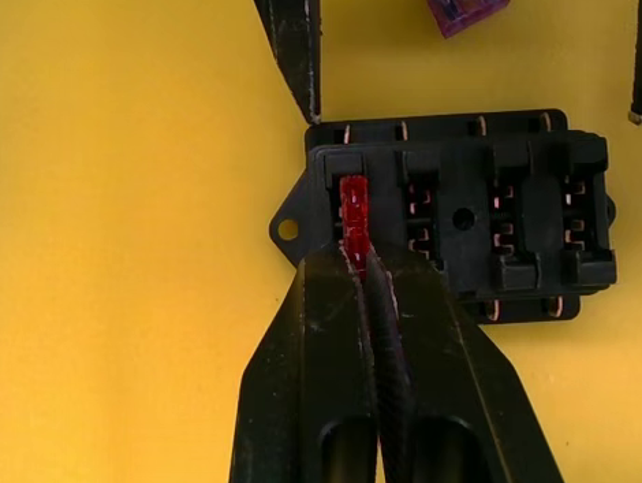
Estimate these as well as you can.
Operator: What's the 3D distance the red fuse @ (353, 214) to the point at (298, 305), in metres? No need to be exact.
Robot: 0.04 m.
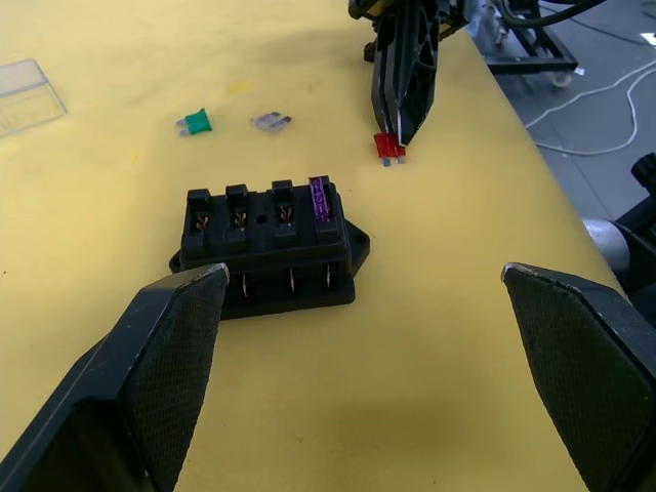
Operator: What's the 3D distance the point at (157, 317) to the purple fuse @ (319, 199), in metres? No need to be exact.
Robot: 0.09 m.
